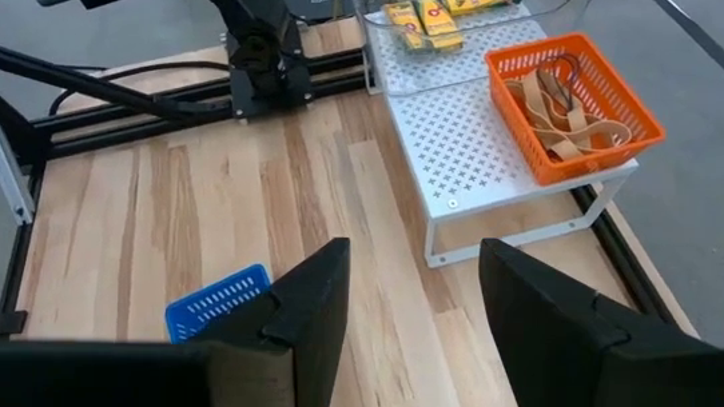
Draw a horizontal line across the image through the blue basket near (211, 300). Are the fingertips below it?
no
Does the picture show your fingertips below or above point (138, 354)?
above
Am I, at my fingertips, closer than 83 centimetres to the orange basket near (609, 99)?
yes
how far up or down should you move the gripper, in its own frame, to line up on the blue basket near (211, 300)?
down 23.9 centimetres
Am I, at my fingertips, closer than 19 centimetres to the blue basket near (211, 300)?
no
